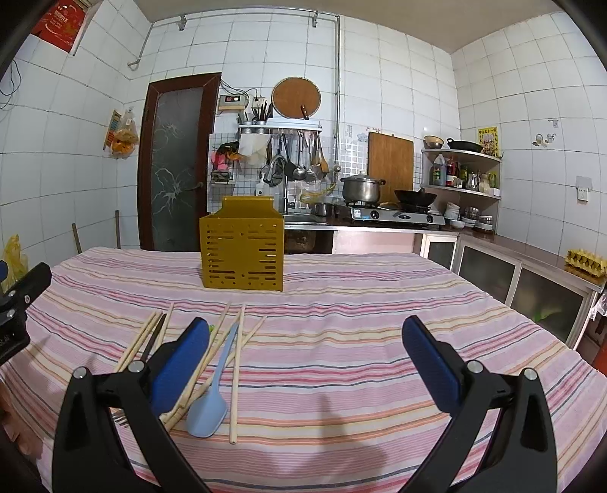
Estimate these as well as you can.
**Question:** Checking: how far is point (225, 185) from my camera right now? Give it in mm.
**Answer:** 1614 mm

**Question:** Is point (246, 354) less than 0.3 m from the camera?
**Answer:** yes

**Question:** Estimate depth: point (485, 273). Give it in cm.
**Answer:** 115.4 cm

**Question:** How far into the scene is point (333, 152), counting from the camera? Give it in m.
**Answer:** 1.656 m

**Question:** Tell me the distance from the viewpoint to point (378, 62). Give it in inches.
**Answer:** 59.6 in

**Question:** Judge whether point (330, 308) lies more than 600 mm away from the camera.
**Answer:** no

